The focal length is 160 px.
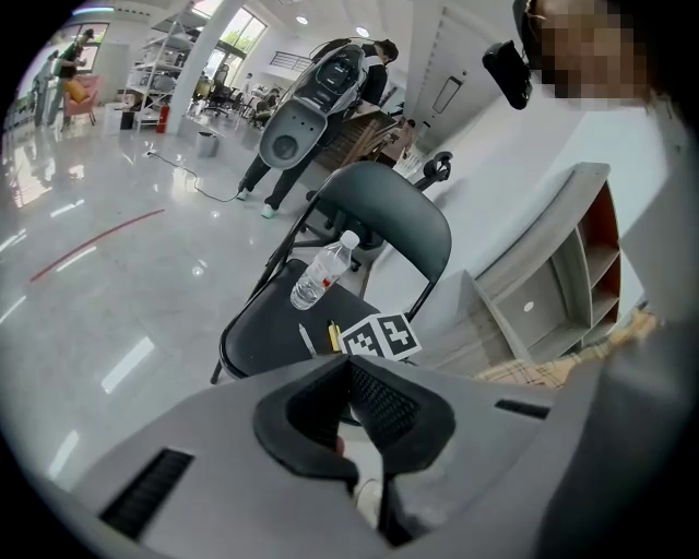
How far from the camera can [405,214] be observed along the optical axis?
0.44 metres

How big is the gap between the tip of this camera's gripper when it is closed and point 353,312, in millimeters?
427

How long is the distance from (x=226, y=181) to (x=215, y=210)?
0.55 metres

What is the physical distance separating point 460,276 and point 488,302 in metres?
0.15

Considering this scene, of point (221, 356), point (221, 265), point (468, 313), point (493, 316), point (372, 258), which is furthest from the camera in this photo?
point (372, 258)

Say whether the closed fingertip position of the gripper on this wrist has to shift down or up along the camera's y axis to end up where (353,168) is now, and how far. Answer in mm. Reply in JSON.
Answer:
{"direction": "up", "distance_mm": 348}

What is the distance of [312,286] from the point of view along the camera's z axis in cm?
34.2

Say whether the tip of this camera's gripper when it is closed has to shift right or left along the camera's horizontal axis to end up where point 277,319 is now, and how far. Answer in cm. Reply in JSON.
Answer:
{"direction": "left", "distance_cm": 17.1}

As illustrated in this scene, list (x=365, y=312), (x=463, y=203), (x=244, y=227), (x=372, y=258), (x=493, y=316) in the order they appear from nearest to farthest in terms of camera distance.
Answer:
(x=493, y=316) < (x=365, y=312) < (x=463, y=203) < (x=244, y=227) < (x=372, y=258)

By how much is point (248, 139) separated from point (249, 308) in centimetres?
219.9

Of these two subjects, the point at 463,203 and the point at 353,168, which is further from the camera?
the point at 463,203

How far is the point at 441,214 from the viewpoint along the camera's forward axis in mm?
456

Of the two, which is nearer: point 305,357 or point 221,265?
point 305,357

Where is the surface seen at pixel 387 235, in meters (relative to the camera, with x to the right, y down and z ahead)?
(0.110, -0.122, 0.460)

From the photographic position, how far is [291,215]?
148.8 centimetres

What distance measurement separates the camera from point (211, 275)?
760mm

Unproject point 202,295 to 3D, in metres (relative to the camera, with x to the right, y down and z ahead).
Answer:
(-0.750, 0.092, 0.677)

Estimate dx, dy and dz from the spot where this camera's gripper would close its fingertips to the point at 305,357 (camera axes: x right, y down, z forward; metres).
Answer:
(-0.104, 0.123, 0.223)

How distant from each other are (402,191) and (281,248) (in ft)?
1.20

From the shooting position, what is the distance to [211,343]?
0.58 m

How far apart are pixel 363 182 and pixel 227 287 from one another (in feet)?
2.79

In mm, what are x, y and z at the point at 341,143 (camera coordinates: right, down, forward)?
(-164, -2861, 2937)

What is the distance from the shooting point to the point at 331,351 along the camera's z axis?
0.38 m

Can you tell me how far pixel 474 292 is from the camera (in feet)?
1.40

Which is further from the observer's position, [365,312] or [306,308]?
[365,312]

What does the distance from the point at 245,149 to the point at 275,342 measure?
88.46 inches

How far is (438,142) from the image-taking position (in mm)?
3033
